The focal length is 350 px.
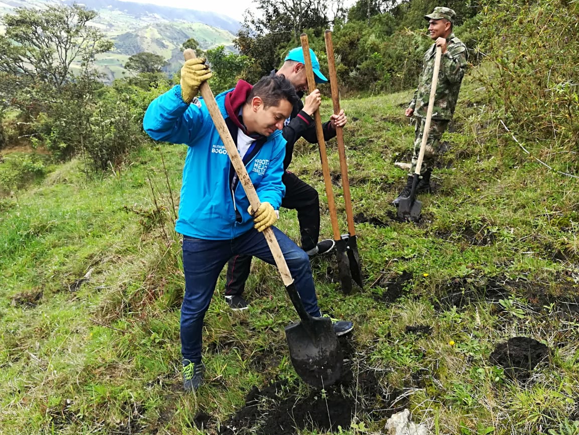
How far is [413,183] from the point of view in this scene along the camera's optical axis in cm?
387

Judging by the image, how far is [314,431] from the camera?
184 cm

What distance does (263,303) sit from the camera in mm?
2930

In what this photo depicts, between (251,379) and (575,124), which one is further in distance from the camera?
(575,124)

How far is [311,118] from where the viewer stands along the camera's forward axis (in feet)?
9.29

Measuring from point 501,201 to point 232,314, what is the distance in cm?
288

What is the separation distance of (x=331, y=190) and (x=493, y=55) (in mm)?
2784

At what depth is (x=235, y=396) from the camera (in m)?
2.15

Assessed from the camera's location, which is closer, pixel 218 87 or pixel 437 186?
pixel 437 186

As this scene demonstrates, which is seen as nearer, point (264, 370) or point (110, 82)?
point (264, 370)

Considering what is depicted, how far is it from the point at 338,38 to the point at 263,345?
51.5ft

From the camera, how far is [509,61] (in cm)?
419

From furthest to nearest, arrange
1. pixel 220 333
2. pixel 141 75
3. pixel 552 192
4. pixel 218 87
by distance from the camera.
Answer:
1. pixel 141 75
2. pixel 218 87
3. pixel 552 192
4. pixel 220 333

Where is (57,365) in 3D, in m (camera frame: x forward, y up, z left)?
(2.66, -1.14, 1.79)

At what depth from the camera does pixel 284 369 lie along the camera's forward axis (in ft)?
7.46

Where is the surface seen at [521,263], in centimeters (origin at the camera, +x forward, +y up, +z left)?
(266, -34, -173)

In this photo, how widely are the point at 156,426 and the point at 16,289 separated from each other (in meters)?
3.38

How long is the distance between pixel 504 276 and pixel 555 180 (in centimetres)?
168

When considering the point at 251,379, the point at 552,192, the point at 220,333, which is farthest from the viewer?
the point at 552,192

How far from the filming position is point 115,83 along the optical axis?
24286mm

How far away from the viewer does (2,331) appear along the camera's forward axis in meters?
3.49

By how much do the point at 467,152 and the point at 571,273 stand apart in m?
2.88

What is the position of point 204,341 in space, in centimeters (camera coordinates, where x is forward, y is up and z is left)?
(265, -94, 64)
